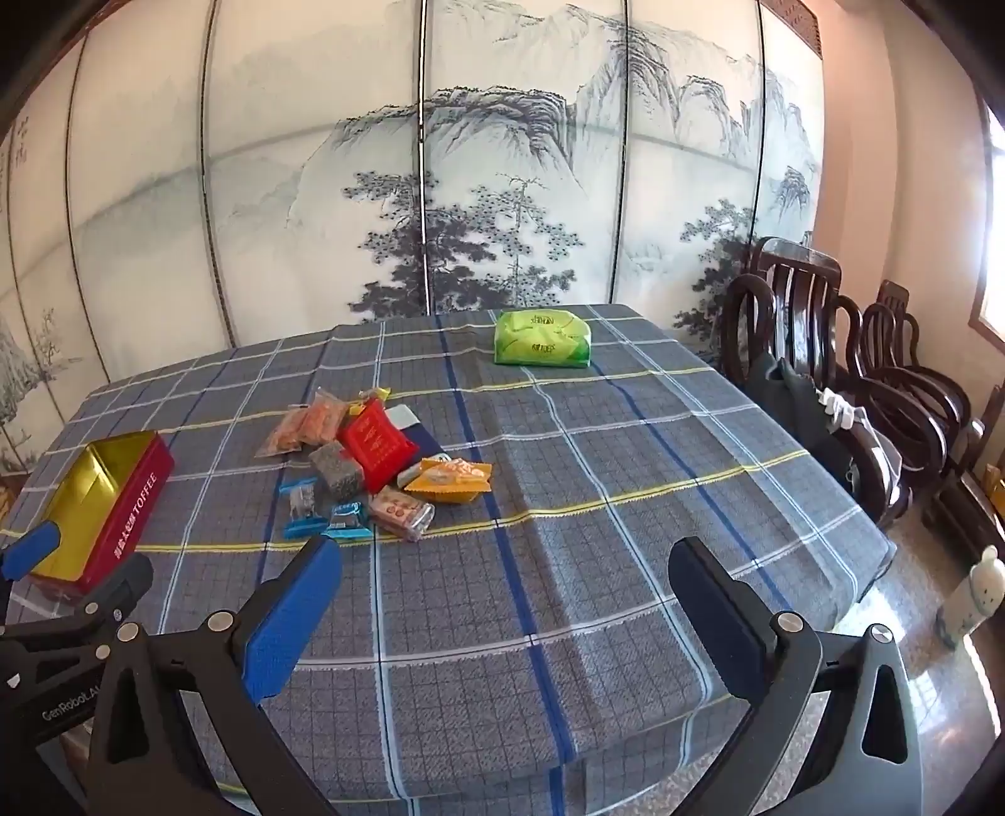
Query: which is nearer, the red packet at <371, 437> or the green packet at <532, 335>
Options: the red packet | the green packet
Result: the red packet
Query: What's your best estimate of how long the green packet at <532, 335> is?
Options: 0.134 m | 0.082 m
Result: 0.134 m
